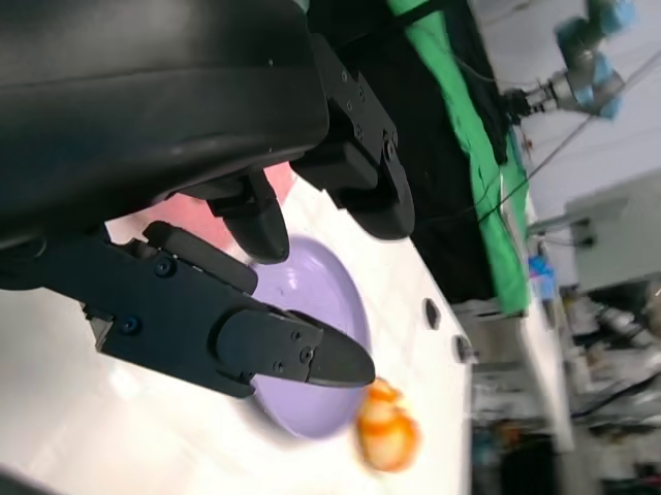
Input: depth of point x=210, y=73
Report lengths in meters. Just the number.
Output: 0.067
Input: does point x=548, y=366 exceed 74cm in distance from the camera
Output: yes
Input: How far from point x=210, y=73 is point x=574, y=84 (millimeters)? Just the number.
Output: 1274
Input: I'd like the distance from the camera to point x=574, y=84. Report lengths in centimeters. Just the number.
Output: 108.0
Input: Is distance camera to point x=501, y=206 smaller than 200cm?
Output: yes
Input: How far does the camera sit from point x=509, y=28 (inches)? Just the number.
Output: 67.4
